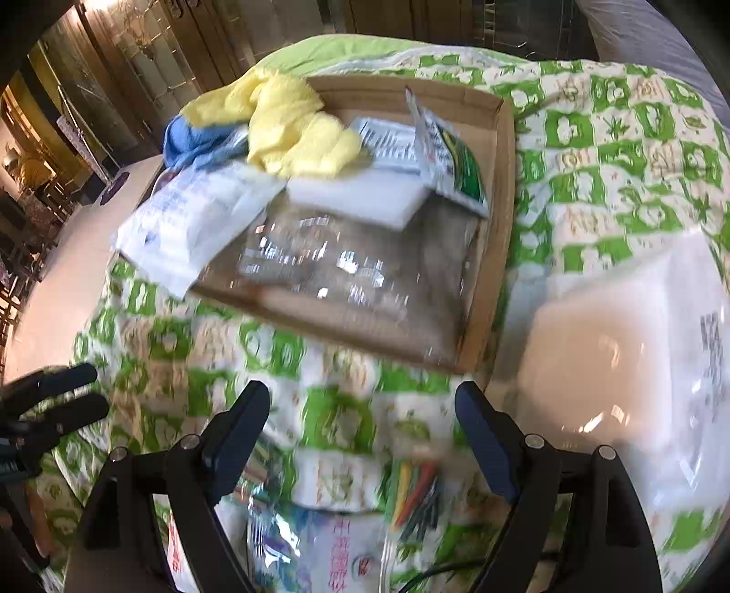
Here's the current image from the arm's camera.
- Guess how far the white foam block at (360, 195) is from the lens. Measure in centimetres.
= 13
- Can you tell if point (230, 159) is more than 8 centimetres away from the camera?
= Yes
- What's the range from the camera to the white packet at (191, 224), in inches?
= 6
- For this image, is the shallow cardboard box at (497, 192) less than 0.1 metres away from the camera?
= No
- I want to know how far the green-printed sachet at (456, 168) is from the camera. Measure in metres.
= 0.15
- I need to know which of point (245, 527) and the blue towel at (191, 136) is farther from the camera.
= blue towel at (191, 136)
